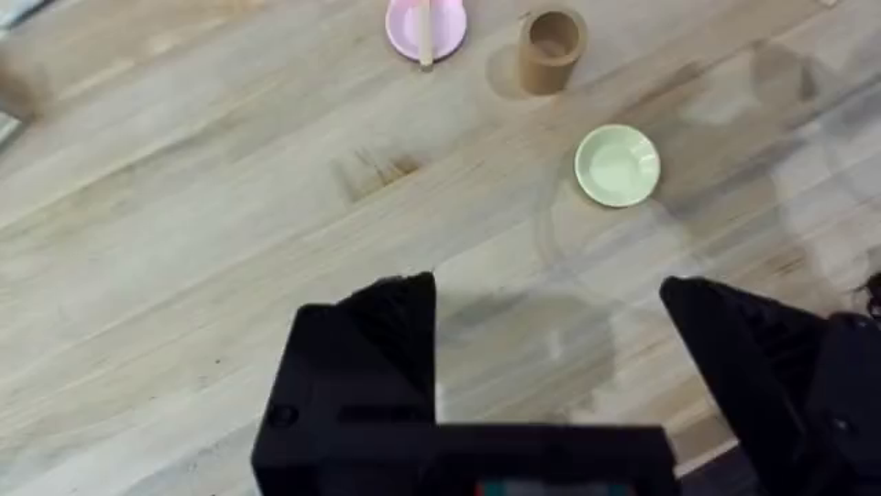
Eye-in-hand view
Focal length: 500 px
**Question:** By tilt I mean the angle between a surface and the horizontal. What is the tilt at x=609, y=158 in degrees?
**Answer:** 1

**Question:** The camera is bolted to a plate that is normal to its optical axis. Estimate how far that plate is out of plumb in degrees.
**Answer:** 82

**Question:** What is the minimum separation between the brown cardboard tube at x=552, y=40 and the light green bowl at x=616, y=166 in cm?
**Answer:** 5.0

